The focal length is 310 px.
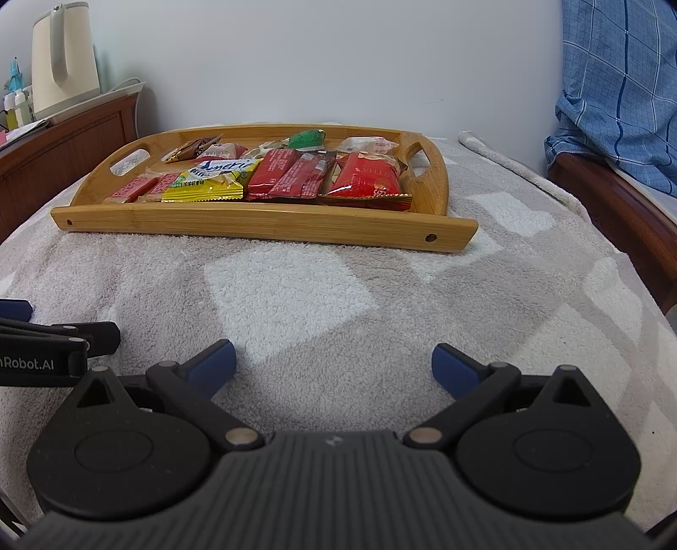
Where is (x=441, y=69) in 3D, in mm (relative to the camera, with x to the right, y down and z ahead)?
(211, -402, 514)

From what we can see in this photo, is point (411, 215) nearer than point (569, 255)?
Yes

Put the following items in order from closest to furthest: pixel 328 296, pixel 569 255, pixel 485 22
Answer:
pixel 328 296
pixel 569 255
pixel 485 22

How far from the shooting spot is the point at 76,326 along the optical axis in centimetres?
12.3

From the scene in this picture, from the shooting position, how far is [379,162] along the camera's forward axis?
0.756ft

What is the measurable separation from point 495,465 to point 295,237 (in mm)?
190

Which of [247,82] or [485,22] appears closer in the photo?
[485,22]

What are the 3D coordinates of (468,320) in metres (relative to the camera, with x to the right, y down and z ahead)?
(0.077, 0.029, 0.171)

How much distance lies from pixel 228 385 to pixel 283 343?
0.04 metres

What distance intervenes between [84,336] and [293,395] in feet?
0.37

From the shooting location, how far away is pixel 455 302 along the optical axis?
0.18 meters

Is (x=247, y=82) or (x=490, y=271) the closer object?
(x=490, y=271)

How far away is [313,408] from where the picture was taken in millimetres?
133

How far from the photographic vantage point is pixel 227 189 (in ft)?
0.76

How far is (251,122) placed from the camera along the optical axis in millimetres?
583

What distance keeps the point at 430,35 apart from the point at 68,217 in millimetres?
652

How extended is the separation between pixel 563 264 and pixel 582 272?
0.02 metres

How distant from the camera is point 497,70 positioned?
1.587ft

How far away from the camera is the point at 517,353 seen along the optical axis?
0.15 metres

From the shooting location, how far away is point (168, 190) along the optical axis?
9.31 inches

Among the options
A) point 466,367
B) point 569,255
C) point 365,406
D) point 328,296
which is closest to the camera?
point 466,367

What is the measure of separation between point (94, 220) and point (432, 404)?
294 millimetres

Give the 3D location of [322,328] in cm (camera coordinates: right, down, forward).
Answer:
(-0.7, 3.1, 16.7)
